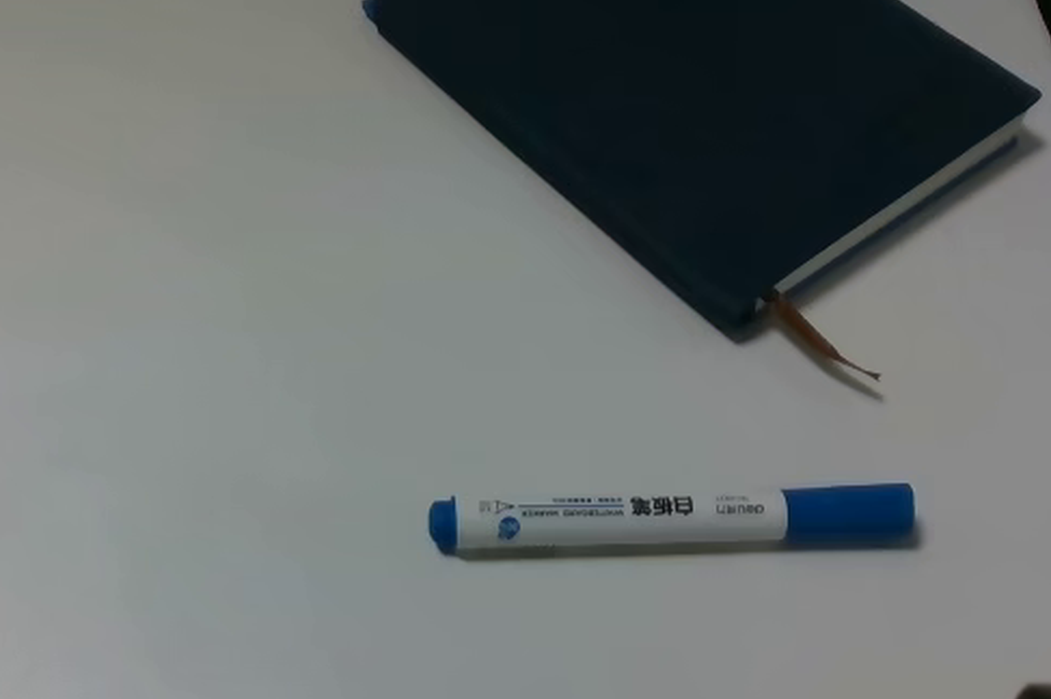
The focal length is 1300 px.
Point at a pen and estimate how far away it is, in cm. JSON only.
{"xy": [836, 516], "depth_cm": 38.6}
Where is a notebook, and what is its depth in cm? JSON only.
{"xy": [743, 117], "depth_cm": 47.2}
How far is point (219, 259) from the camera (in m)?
0.46
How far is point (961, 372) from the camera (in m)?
0.43
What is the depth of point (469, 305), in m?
0.44
